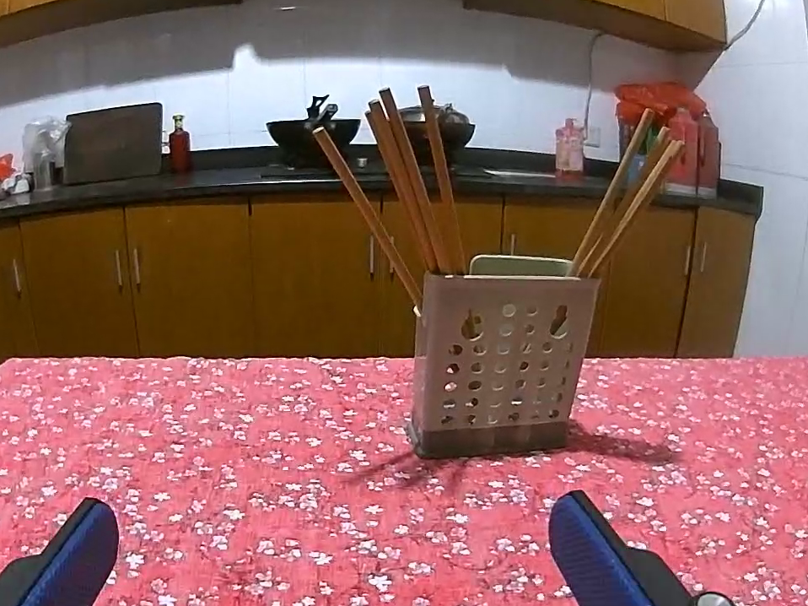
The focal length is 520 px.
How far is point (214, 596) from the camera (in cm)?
25.8
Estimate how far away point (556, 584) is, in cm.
25.8
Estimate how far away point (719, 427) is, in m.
0.404
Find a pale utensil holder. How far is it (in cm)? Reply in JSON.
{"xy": [502, 340], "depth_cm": 35.5}
